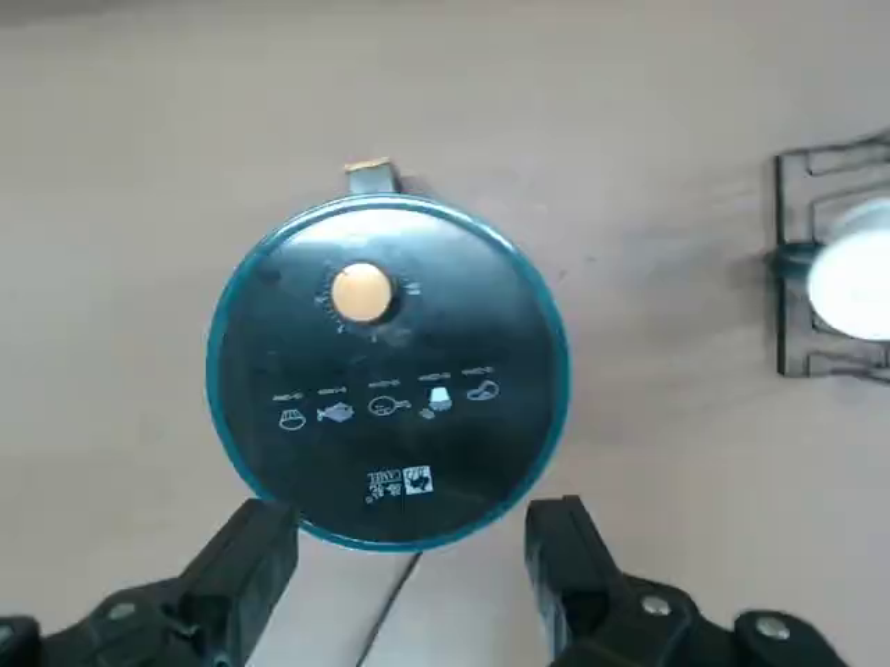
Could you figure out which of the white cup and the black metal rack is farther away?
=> the black metal rack
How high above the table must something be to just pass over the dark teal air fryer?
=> approx. 0.281 m
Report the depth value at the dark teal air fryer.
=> approx. 0.304 m
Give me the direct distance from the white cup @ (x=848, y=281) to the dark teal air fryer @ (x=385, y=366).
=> approx. 0.367 m
